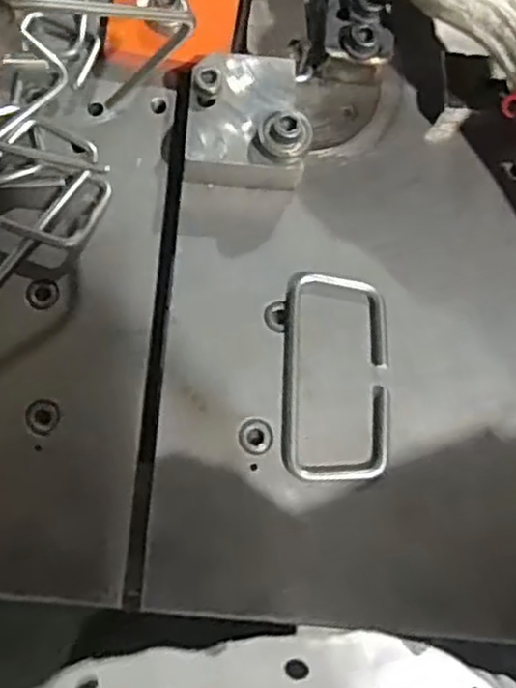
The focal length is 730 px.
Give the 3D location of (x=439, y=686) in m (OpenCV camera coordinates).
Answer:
(0.055, 0.104, 0.254)

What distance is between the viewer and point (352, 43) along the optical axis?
0.40 meters

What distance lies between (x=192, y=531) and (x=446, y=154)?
0.25 metres

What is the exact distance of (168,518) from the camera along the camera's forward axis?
0.37m

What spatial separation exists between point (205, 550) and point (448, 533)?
4.71 inches

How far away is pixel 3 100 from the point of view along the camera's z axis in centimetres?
40.1

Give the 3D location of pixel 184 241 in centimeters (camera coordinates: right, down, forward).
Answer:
(-4.2, -5.8, 39.8)

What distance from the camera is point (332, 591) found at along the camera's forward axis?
1.220 feet

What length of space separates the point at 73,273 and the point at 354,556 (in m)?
0.20

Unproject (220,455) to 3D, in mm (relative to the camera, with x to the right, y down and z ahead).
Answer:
(-20, 53, 377)

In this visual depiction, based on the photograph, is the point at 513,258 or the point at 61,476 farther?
the point at 513,258

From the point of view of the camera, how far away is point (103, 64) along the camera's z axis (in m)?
0.41

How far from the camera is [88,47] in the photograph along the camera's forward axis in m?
0.41

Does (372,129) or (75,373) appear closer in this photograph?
(75,373)

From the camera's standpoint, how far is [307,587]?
0.37 m

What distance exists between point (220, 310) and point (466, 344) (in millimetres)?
133

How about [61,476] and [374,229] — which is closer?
[61,476]

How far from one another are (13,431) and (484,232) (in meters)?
0.28

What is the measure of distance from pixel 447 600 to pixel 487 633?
0.84 inches

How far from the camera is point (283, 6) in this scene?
411 mm

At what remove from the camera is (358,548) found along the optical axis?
1.240 ft
